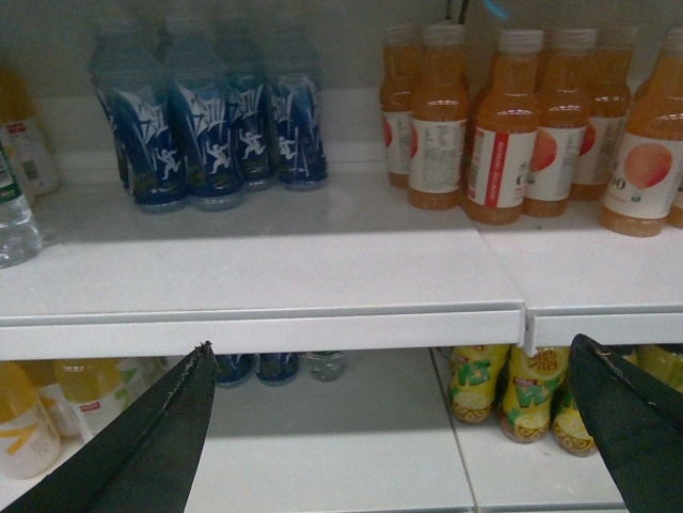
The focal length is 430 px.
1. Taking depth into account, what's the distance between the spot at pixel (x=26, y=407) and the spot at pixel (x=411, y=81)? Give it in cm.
60.3 cm
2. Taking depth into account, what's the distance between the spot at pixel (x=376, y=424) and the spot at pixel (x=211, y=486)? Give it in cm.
23.0 cm
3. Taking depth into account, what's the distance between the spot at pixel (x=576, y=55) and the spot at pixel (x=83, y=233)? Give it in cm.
56.0 cm
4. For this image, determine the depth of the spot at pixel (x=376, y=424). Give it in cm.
61.3 cm
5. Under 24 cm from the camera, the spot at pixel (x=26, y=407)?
no
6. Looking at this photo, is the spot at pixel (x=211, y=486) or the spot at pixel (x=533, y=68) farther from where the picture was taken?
the spot at pixel (x=211, y=486)
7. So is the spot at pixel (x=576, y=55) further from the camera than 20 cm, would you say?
yes
